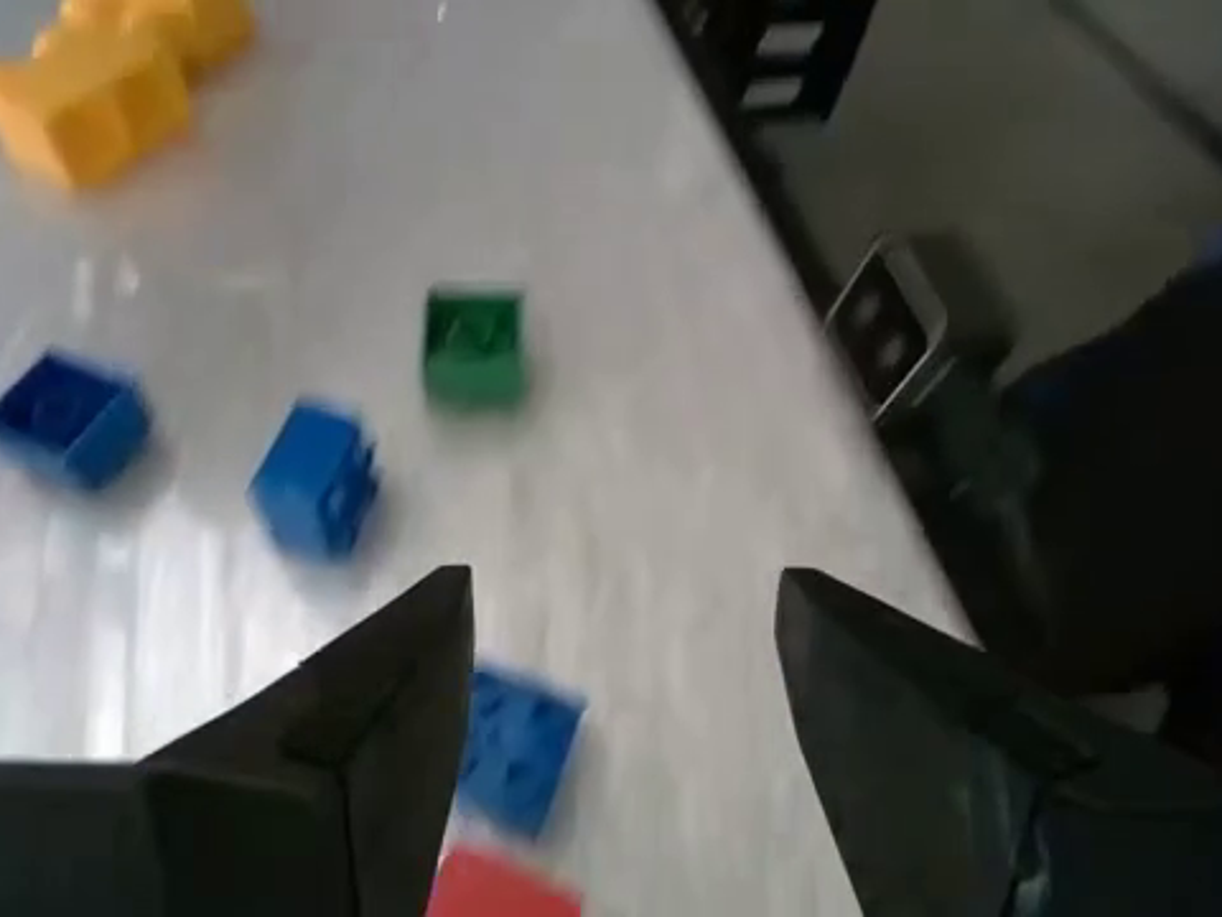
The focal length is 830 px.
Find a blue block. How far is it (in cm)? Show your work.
Position in the image: (518, 739)
Edges: (489, 822), (534, 678)
Span in the image = sqrt((534 - 489)^2 + (822 - 678)^2) = 151 px
Physical span ≈ 3.4 cm
Distance = focal length * physical span / span in the image = 830 * 3.4 / 151 = 18.7 cm
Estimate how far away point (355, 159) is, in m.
0.35
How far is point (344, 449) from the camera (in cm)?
22.2
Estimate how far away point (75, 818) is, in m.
0.04
